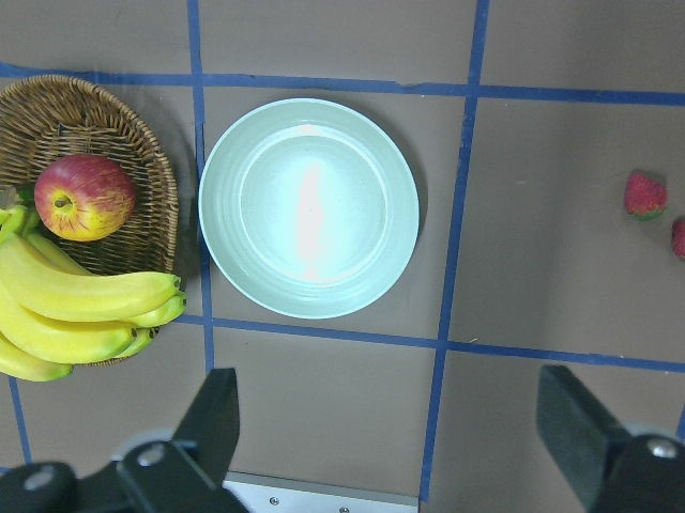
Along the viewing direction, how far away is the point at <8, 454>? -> 61.0 centimetres, roughly.
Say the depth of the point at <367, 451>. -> Approximately 53.8 centimetres.
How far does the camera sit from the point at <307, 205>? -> 45.5 centimetres, roughly.
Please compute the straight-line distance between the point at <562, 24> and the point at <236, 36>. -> Best guess: 26.5 centimetres.
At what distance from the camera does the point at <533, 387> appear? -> Looks like 49.0 centimetres.
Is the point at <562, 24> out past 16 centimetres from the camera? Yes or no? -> Yes
